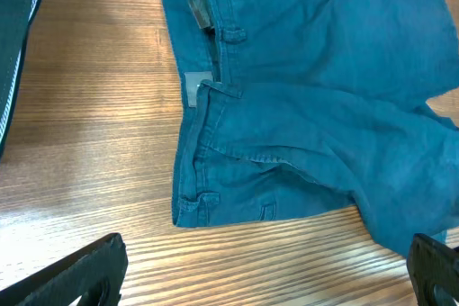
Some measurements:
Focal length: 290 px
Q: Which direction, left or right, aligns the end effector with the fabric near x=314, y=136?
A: I'd say right.
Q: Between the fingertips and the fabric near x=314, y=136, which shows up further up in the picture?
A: In the picture, the fabric near x=314, y=136 appears further up.
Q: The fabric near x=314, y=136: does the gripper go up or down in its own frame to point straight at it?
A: It's down in the gripper's frame.
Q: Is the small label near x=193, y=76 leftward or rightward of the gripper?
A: That's left.
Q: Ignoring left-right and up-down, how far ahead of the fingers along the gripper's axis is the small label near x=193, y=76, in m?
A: 0.248 m or so.
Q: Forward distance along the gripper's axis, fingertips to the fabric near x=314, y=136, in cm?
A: Estimated 22.5 cm.
